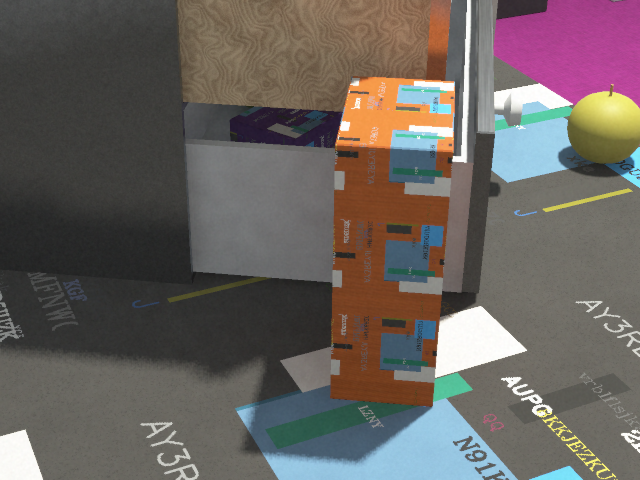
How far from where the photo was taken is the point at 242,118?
3.070 feet

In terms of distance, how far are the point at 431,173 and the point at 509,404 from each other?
17.0cm

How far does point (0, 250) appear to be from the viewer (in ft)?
2.58

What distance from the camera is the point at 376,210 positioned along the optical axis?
0.60 metres

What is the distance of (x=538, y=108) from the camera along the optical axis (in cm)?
105.1

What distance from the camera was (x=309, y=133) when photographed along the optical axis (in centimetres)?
91.7

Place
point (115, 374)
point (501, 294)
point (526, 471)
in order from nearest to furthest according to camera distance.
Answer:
1. point (526, 471)
2. point (115, 374)
3. point (501, 294)

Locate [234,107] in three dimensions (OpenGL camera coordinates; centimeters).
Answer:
(-8.0, 12.4, -102.6)

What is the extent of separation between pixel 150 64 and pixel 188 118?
0.705ft

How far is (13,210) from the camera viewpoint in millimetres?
767

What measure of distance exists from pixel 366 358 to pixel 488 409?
0.08 m

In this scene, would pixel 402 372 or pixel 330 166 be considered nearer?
pixel 402 372

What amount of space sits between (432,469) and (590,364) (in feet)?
0.49

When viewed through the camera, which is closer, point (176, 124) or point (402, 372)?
point (402, 372)

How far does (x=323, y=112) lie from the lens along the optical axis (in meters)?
0.95

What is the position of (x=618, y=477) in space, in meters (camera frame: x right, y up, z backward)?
(0.168, -0.134, -0.615)

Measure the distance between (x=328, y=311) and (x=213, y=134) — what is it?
0.927ft

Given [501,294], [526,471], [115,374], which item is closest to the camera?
[526,471]

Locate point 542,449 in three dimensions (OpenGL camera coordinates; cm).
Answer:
(12.9, -12.2, -63.4)

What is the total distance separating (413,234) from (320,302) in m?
0.17

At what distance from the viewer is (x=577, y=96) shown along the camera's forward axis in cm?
262.3

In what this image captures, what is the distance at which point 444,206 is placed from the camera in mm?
594
